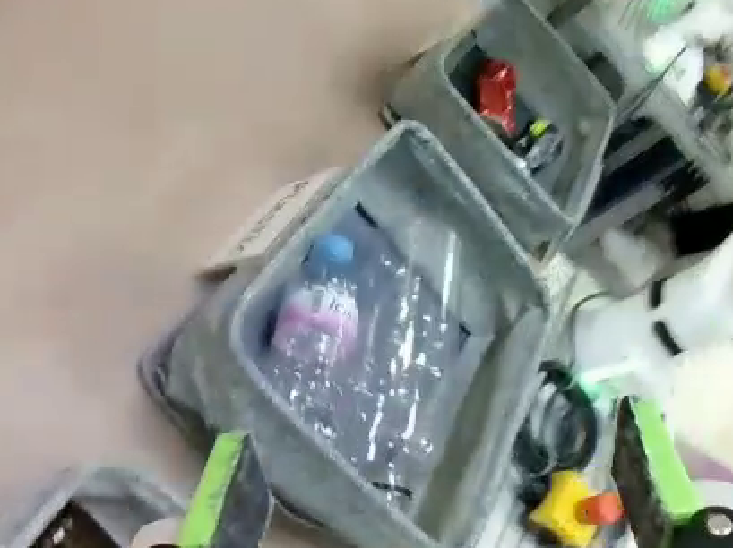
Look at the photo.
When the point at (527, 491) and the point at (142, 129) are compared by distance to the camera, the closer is the point at (142, 129).
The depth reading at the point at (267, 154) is fifty-five centimetres.
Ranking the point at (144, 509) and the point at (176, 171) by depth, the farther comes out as the point at (176, 171).
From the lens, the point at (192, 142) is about fifty-one centimetres away.
